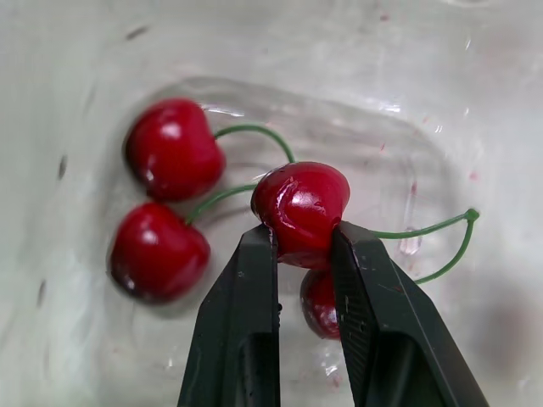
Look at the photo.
### What is the distance between the camera and the spot at pixel (91, 139)? No need to be exact.
around 0.12 m

### Is the spot at pixel (24, 281) more distant from the camera than 0.21 m?
no

### How far apart, point to point, are the spot at pixel (296, 148) and the spot at pixel (253, 83)? No need to be exact.
around 0.03 m

### Estimate how far from the lens the spot at pixel (173, 200) is. No need to be exact.
around 0.11 m

### How far into the scene is the spot at pixel (249, 177), counting from the camera? No need to be exact.
around 0.13 m

### What's the camera depth reading for the spot at pixel (312, 75)? No need to be exact.
around 0.12 m

### The spot at pixel (253, 83) closer than 0.068 m to the lens?
no

### How long would a straight line from the spot at pixel (173, 200) to the spot at pixel (249, 177) be? No need to be exact.
around 0.03 m

